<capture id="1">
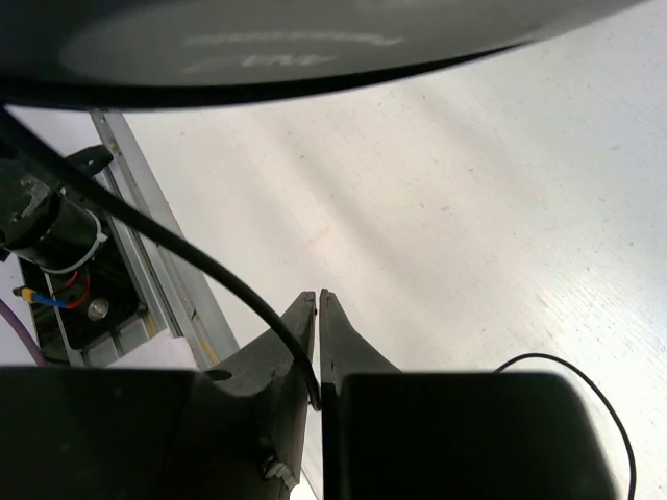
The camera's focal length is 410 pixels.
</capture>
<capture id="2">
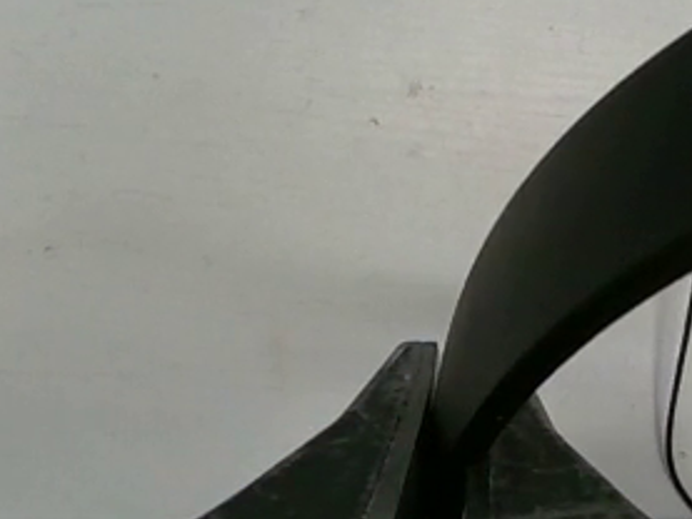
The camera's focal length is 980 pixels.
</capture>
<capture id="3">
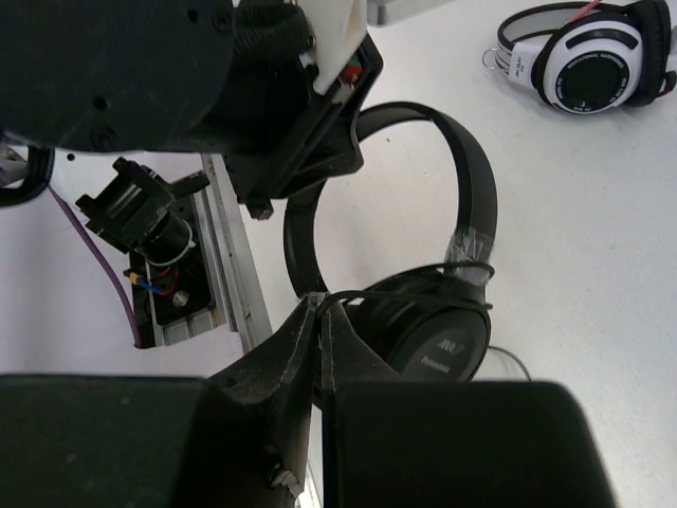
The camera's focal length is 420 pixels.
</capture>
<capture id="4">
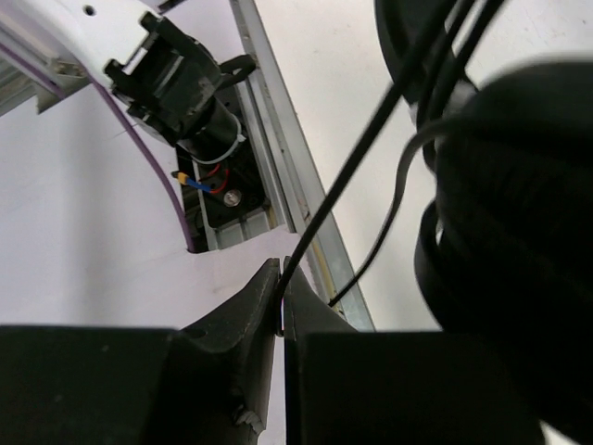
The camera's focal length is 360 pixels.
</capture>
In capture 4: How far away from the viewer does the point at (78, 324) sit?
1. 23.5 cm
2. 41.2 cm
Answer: 2
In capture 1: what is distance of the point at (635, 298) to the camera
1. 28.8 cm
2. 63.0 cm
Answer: 1
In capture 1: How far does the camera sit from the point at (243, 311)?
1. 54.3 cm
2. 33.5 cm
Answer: 2
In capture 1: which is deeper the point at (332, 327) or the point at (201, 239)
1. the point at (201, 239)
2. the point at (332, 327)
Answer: 1
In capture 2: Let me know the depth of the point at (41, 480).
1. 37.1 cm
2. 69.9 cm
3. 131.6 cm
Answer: 1
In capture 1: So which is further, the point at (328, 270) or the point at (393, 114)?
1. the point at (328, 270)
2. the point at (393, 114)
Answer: 2
